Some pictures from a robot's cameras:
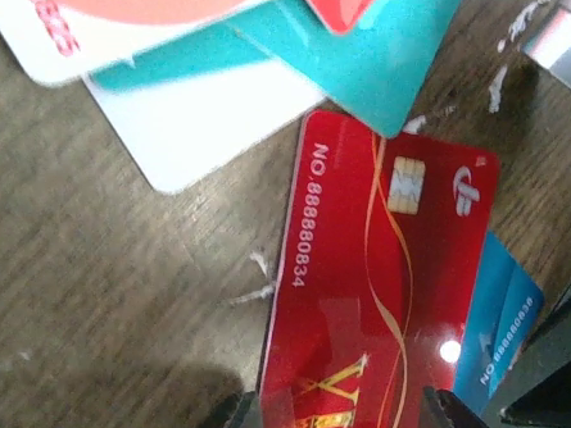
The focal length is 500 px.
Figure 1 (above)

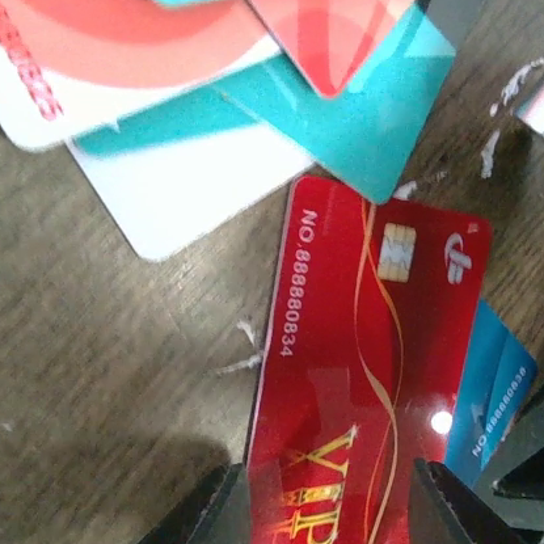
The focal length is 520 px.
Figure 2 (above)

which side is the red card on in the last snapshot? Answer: Right.
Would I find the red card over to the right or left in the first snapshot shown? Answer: Right.
